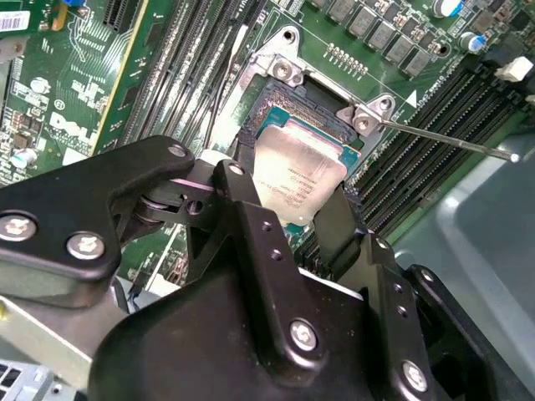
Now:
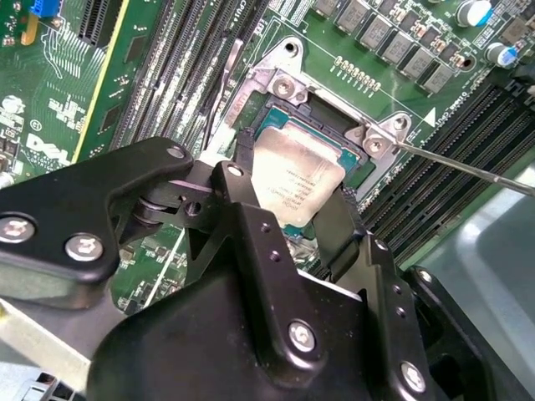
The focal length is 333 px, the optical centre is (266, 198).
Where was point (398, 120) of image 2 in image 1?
[383, 101]
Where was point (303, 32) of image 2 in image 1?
[300, 21]
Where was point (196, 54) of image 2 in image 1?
[205, 40]
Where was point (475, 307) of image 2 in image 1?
[451, 268]
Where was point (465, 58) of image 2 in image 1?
[441, 45]
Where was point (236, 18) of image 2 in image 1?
[240, 9]
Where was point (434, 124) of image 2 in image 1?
[415, 105]
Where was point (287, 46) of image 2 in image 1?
[286, 34]
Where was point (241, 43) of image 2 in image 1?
[245, 28]
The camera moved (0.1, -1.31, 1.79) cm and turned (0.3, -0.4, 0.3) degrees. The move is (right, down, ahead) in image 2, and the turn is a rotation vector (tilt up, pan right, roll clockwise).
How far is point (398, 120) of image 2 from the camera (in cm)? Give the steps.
In image 1: (383, 101)
Lens distortion: small
With the camera's turn undone = (383, 101) rotated by (-0.3, 0.4, -0.3) degrees = (385, 102)
Shift in y = 102 - 120 = -18 px
Pixels from centre = 102 - 198 = -96 px
Depth = (focal length × move down - pixels from centre × move ahead) / shift = (333 × (-1.31) - (-96) × 1.79) / (-18) = (-436.23 - (-171.84)) / (-18) = -264.39 / (-18) = 14.7 cm
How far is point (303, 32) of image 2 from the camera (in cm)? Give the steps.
In image 1: (300, 21)
Lens distortion: small
With the camera's turn undone = (300, 21) rotated by (-0.3, 0.4, -0.3) degrees = (301, 23)
Shift in y = 23 - 32 = -9 px, too small to triangulate
Estimated depth ≈ 12.5 cm
